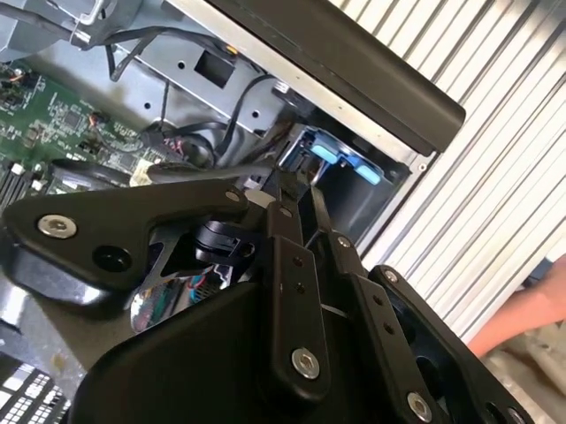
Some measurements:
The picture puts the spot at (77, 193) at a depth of 7.8 centimetres.
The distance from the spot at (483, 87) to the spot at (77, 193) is 40.3 centimetres.
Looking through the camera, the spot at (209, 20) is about 17.5 centimetres away.
